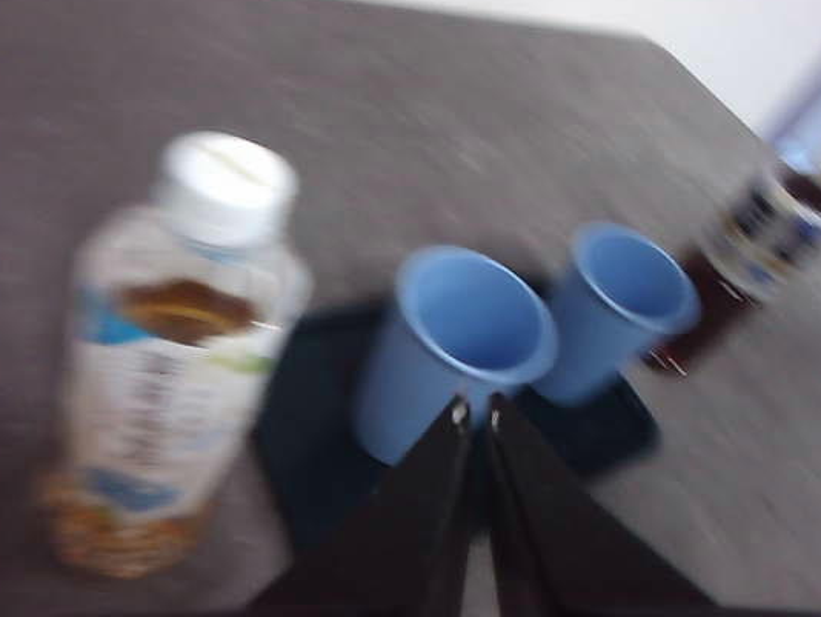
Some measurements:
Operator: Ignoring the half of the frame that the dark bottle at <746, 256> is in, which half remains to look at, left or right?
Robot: Left
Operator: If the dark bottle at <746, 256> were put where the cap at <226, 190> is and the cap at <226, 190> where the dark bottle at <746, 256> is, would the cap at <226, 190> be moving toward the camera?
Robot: No
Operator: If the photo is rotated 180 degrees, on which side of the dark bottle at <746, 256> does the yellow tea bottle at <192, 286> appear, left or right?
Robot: Right
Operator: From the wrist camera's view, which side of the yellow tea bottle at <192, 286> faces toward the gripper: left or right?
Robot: Right
